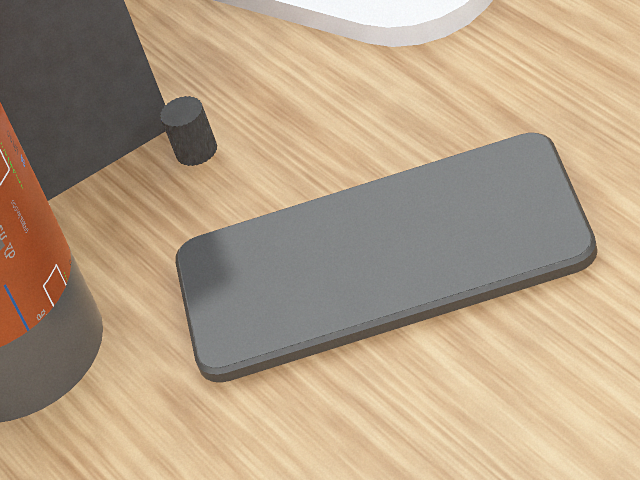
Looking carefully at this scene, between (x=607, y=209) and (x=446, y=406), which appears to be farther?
(x=607, y=209)

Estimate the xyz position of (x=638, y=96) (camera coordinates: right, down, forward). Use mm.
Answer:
(132, -59, 786)

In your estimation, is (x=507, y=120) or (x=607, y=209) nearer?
(x=607, y=209)

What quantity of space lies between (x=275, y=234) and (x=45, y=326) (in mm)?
104

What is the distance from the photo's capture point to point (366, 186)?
2.544 ft

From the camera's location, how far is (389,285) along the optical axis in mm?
734

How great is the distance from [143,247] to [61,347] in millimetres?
75

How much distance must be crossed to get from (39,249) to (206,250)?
0.280ft

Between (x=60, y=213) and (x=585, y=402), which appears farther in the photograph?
(x=60, y=213)

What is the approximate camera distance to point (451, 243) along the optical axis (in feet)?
2.434

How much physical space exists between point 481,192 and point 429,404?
0.101m

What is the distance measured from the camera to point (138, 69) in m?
0.815

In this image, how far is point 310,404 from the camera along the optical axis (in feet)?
2.340

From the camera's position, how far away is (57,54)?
789 millimetres

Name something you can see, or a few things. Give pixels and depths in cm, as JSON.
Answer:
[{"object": "cap", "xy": [188, 130], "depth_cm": 80.7}]

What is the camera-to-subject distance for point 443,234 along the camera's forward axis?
0.746 meters

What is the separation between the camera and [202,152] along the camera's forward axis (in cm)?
81.7

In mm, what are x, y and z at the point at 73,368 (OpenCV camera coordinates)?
(-97, 50, 744)
